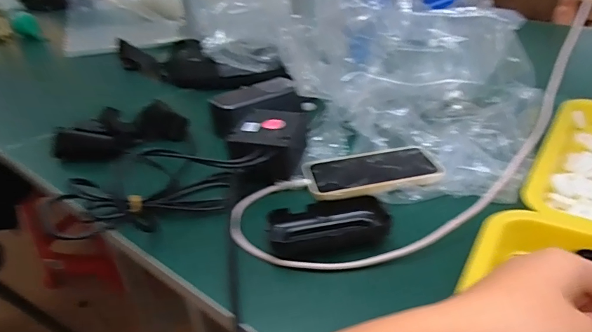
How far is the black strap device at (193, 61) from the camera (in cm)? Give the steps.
Edges: (121, 64), (282, 66)
Physical size ≈ 29.9 cm
Apparent size = √((282 − 121)² + (66 − 64)²) = 161 px
Focal length ≈ 420 px
Distance from the camera = focal length × physical size ÷ apparent size = 420 × 29.9 ÷ 161 = 78.0 cm
